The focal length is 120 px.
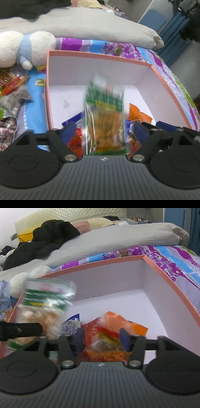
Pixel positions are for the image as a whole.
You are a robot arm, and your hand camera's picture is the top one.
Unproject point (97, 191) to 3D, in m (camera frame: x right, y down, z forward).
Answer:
(-0.001, 0.040, 0.039)

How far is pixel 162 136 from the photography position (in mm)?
84

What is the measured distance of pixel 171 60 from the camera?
187.9 centimetres

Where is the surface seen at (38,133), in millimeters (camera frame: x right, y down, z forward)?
(-133, 72, 216)

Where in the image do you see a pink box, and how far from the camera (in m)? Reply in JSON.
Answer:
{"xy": [89, 54], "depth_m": 0.251}

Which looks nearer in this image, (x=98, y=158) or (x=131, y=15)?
(x=98, y=158)

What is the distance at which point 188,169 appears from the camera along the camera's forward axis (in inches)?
1.59

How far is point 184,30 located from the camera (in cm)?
89.6

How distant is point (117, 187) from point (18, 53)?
1.102 ft

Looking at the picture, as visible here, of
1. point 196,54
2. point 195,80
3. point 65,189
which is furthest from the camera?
point 195,80

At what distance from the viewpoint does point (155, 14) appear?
119.1 cm

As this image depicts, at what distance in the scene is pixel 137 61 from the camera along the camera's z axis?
323 mm

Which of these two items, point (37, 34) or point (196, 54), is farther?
point (196, 54)

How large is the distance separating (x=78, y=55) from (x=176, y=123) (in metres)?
0.334

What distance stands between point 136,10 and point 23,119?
2071mm

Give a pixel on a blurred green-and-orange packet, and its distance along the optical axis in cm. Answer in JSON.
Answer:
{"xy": [105, 111], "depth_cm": 15.2}

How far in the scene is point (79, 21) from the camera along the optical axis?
464mm

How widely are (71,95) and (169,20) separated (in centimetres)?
243.5

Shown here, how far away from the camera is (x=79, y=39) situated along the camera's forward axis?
384 millimetres
